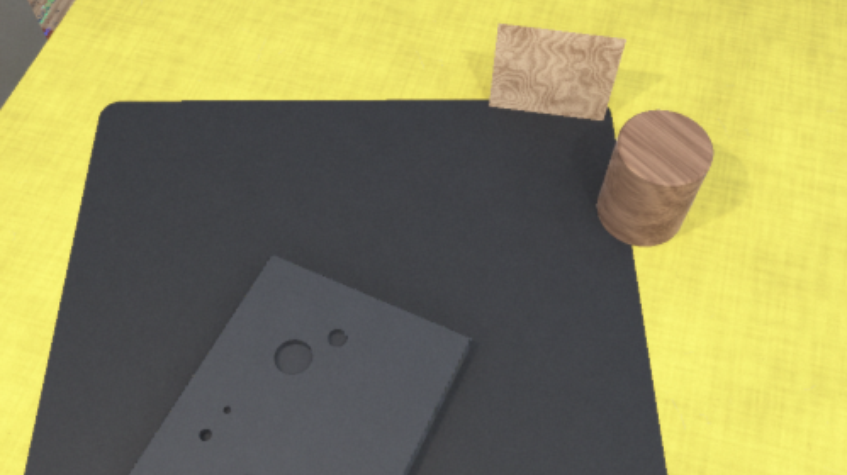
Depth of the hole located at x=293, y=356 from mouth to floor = 0.006 metres
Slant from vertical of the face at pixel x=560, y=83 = 0°
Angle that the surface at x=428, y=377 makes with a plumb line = 90°
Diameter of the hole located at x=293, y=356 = 0.020 metres
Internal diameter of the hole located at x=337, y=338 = 0.011 metres
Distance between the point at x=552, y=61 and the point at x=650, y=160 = 0.097 metres
